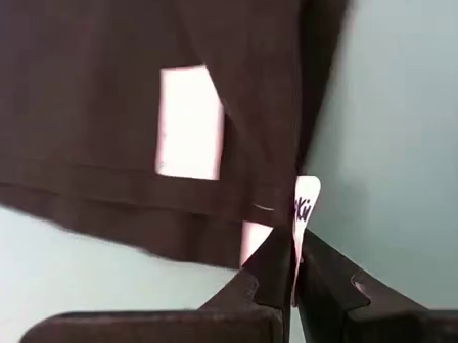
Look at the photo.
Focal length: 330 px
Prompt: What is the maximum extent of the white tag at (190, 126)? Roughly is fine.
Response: 47 millimetres.

